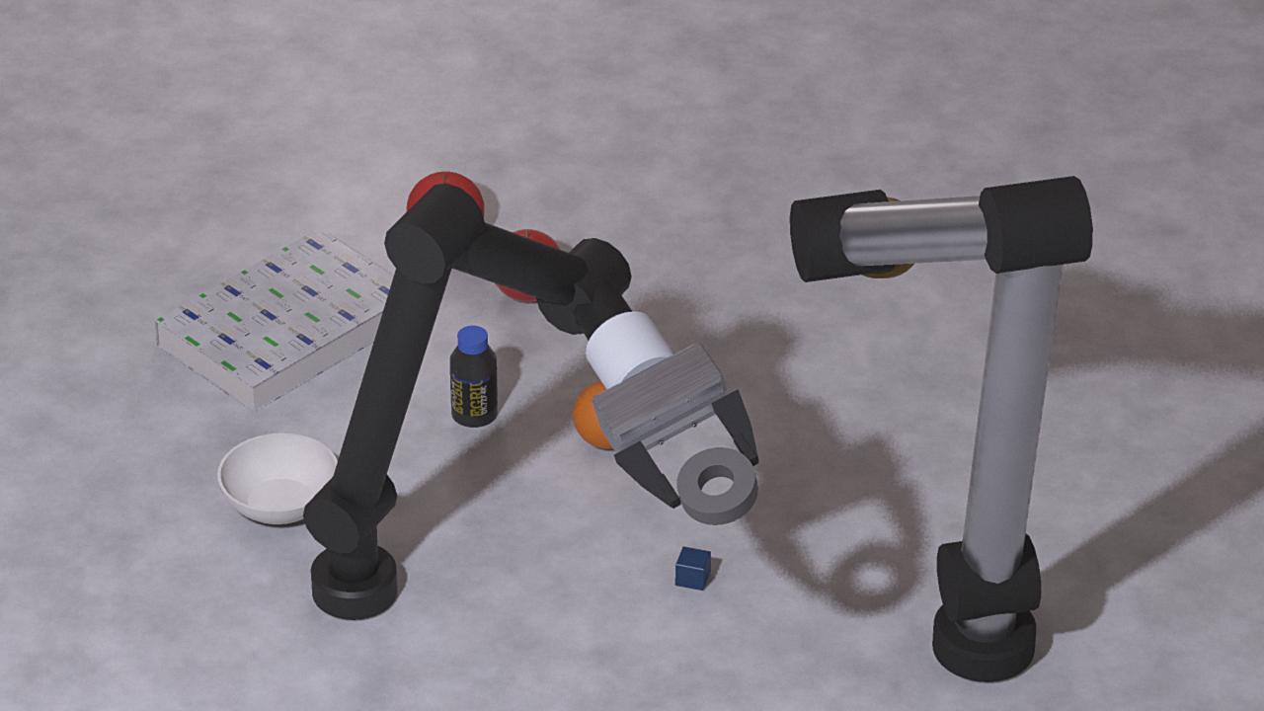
camera depth of the bowl @ [275, 476] - 4.12 meters
the book @ [279, 320] end-to-end length - 0.23 meters
the roll of tape @ [726, 502] grip opening - 0.07 meters
